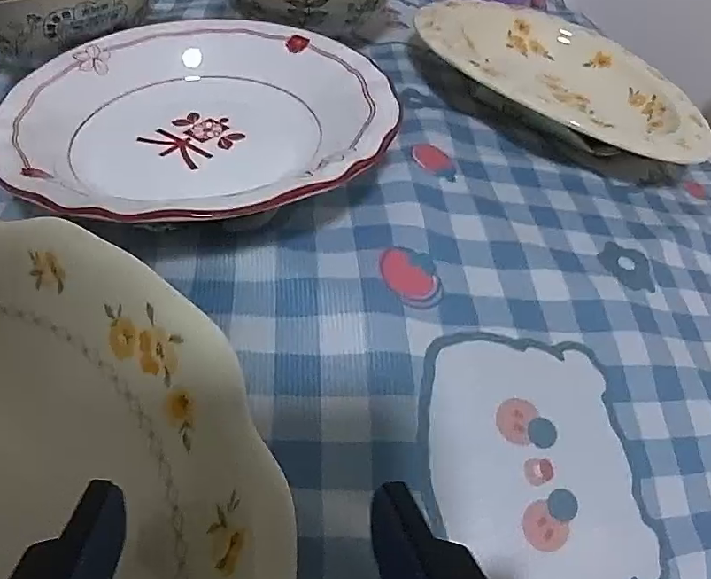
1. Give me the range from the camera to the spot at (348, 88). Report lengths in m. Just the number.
0.243
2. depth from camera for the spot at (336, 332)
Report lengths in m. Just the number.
0.178
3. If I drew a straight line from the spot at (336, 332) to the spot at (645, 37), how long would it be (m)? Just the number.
0.672
